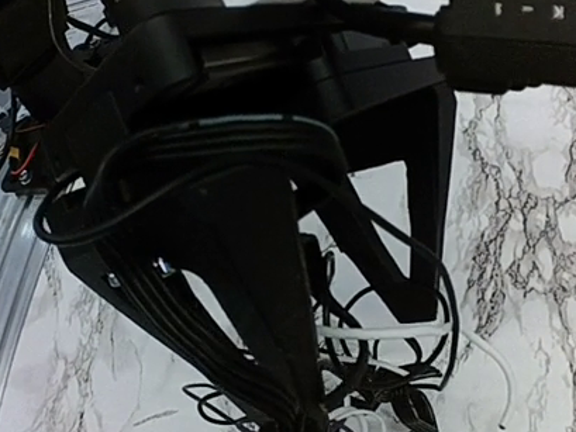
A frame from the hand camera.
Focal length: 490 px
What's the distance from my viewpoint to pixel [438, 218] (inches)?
approx. 5.9in
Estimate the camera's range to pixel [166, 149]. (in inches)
approx. 3.4in
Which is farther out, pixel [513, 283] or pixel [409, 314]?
pixel [513, 283]
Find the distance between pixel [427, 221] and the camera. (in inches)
approx. 5.9in
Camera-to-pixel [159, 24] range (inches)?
approx. 3.0in
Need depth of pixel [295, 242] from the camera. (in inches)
approx. 3.5in
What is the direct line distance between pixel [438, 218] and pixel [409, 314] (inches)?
approx. 1.5in
